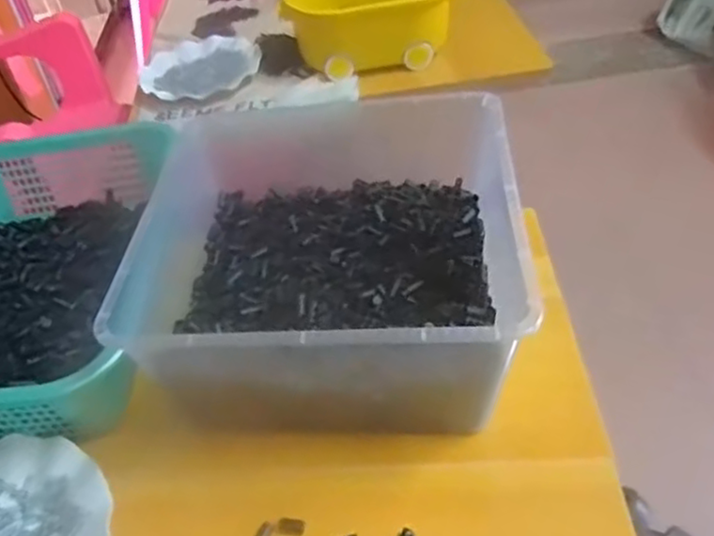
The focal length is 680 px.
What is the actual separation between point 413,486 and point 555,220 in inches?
39.11

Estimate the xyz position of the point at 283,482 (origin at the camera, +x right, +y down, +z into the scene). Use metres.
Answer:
(-0.057, 0.162, 0.513)

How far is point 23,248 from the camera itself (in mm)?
736

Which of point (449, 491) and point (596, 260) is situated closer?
point (449, 491)

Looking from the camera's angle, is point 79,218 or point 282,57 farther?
point 282,57

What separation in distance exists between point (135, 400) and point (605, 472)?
1.219 ft

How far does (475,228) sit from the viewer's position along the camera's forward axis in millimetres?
618

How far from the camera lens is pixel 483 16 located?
38.02 inches

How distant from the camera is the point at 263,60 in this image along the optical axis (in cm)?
98.8

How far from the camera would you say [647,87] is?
1.715 metres

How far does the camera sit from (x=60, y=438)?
0.537 m

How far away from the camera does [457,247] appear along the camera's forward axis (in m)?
0.612

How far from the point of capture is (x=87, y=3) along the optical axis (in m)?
2.468

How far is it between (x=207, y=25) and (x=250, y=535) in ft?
3.032

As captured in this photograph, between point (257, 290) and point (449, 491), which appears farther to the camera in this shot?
point (257, 290)

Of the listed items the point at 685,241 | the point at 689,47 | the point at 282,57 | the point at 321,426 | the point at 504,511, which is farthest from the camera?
the point at 689,47

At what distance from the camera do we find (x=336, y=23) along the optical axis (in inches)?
36.18

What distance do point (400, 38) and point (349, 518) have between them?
2.191 ft

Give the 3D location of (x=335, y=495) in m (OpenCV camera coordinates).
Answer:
(-0.017, 0.167, 0.505)

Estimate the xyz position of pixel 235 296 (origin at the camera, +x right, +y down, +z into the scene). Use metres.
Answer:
(-0.103, 0.024, 0.564)

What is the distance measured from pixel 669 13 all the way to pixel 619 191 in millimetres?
776

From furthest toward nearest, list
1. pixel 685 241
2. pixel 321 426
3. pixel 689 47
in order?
pixel 689 47
pixel 685 241
pixel 321 426

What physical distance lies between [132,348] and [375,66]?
0.608 metres
